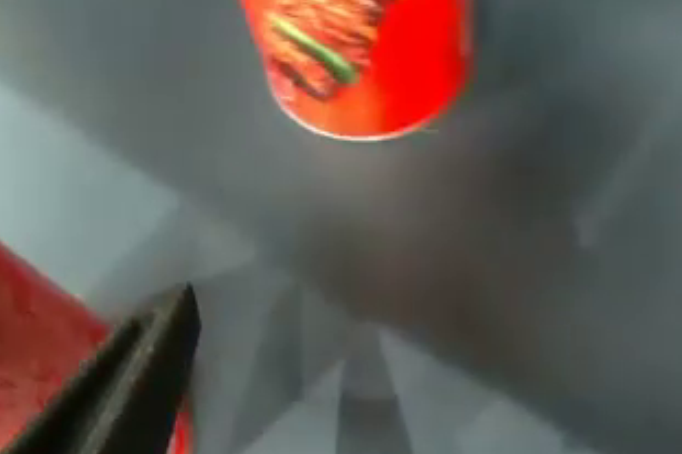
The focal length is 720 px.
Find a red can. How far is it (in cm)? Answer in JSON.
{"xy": [354, 3], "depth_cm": 19.4}
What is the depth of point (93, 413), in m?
0.09
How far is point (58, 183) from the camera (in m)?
0.26
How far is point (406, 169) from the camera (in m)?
0.26
